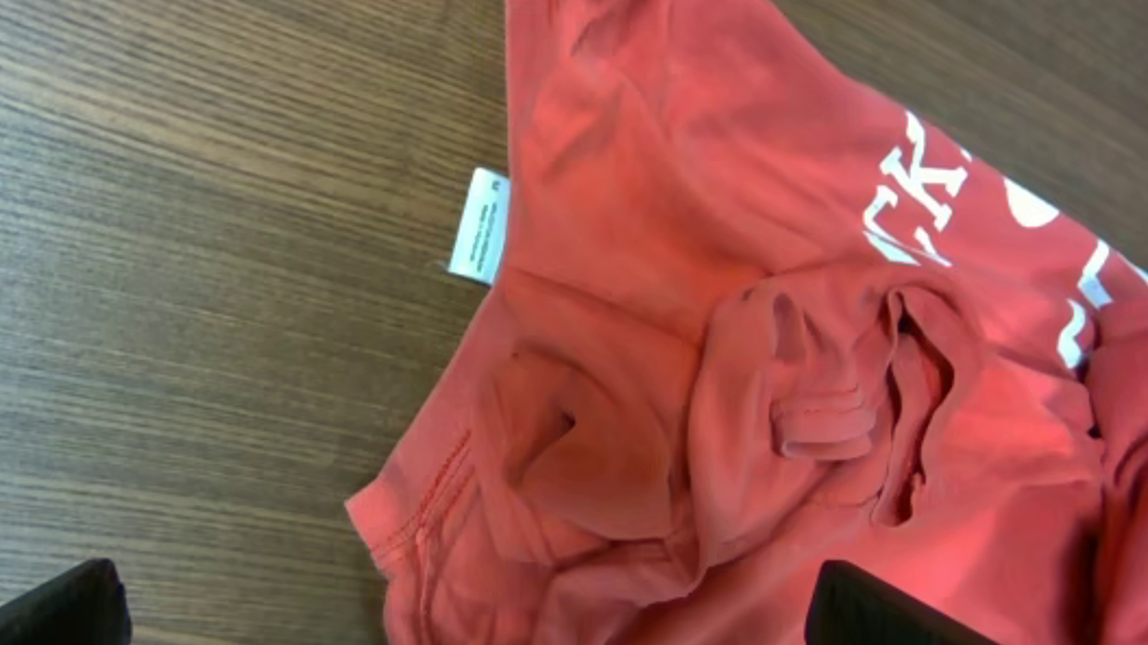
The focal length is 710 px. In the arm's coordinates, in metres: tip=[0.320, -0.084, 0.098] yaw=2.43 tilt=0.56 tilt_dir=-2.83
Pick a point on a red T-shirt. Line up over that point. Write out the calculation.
Red T-shirt: pixel (761, 391)
Going straight down, the gripper lands at: (347, 469)
Gap right in the picture ≈ 0.126 m
Gap up in the picture ≈ 0.023 m
Picture right, in the arm's axes = (cos(yaw), sin(yaw)) = (cos(2.43), sin(2.43)) = (-0.757, 0.653)
Picture up, in the arm's axes = (-sin(yaw), cos(yaw)) = (-0.653, -0.757)
Move = gap right · picture right + gap up · picture up = 0.126 · (-0.757, 0.653) + 0.023 · (-0.653, -0.757) = (-0.110, 0.065) m
Goal = tip + move = (0.320, -0.084) + (-0.110, 0.065) = (0.210, -0.019) m
Distance to move = √((-0.110)² + 0.065²) = 0.128 m
Lined up before the move (within 0.02 m)? 0.128 ≥ 0.02, so no
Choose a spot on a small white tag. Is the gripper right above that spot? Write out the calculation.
Small white tag: pixel (480, 242)
Going straight down, the gripper lands at: (347, 469)
Gap right in the picture ≈ 0.038 m
Gap up in the picture ≈ 0.067 m
Picture right, in the arm's axes = (cos(yaw), sin(yaw)) = (cos(2.43), sin(2.43)) = (-0.757, 0.653)
Picture up, in the arm's axes = (-sin(yaw), cos(yaw)) = (-0.653, -0.757)
Move = gap right · picture right + gap up · picture up = 0.038 · (-0.757, 0.653) + 0.067 · (-0.653, -0.757) = (-0.073, -0.026) m
Goal = tip + move = (0.320, -0.084) + (-0.073, -0.026) = (0.247, -0.110) m
Distance to move = √((-0.073)² + (-0.026)²) = 0.077 m
Lined up (within 0.02 m)? 0.077 ≥ 0.02, so no
